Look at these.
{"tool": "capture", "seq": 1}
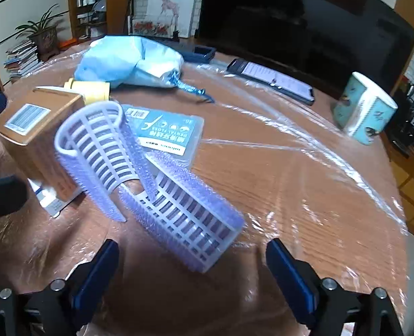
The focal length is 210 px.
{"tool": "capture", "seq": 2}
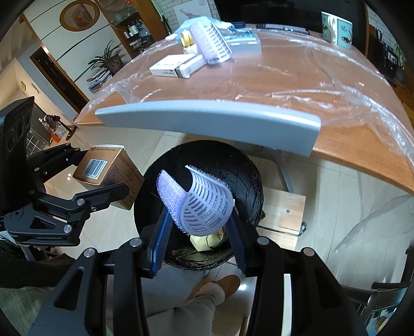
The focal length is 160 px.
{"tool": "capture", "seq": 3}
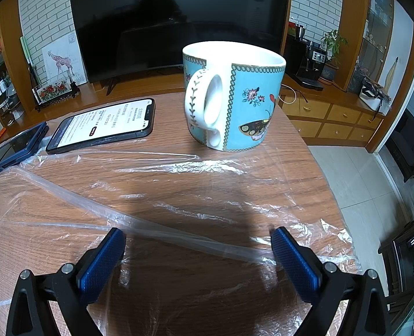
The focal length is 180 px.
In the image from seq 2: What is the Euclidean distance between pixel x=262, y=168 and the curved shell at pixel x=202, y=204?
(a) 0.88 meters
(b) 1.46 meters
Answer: a
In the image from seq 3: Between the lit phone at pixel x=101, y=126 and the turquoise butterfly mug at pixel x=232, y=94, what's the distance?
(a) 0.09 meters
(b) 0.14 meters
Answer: b
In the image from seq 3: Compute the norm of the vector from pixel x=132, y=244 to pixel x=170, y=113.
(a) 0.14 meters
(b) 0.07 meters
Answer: a
